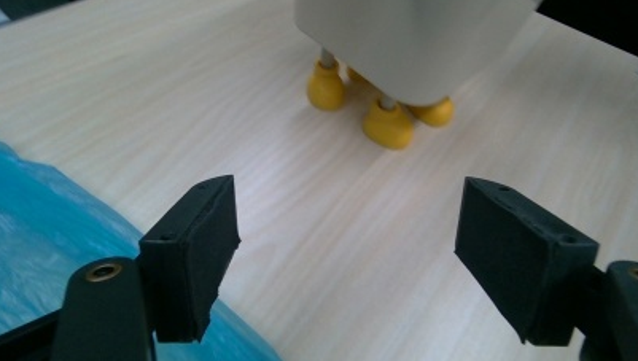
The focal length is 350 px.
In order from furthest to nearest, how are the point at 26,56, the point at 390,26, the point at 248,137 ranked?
the point at 26,56
the point at 248,137
the point at 390,26

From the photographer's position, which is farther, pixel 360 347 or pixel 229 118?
pixel 229 118

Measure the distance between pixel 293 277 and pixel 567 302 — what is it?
0.591 feet

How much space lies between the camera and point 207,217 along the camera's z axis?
0.079 metres

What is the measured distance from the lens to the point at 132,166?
0.267 m

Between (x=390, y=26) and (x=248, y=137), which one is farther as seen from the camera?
(x=248, y=137)

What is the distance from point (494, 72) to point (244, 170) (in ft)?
0.999

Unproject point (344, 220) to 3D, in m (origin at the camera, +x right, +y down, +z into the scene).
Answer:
(0.019, 0.030, 0.260)

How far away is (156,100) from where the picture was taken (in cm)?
30.8

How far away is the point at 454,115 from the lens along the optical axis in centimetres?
34.1

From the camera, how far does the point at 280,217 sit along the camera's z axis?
0.256 m

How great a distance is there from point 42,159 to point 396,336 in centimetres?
29.0

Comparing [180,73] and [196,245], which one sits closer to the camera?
[196,245]

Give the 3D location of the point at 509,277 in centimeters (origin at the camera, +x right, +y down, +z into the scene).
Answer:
(4.4, 2.2, 7.9)

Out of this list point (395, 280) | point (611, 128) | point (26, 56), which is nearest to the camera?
point (395, 280)

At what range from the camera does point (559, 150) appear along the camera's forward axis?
33.0 cm

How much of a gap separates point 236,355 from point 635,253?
0.310m

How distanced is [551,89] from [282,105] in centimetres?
30.1

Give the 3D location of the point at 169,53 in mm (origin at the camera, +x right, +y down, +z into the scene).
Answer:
(-151, -128, 347)

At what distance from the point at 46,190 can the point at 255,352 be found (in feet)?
0.543

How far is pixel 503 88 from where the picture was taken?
14.75 inches

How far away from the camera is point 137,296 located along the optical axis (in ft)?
0.194

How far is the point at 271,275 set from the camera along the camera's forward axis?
0.230m
